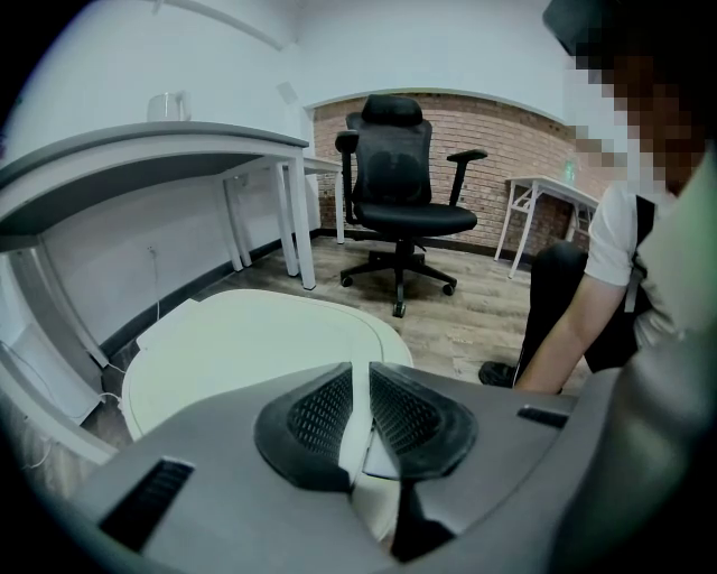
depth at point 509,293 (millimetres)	896
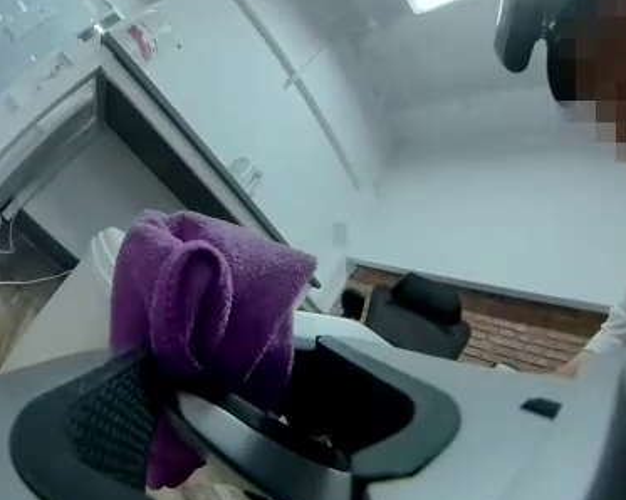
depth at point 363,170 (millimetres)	2648
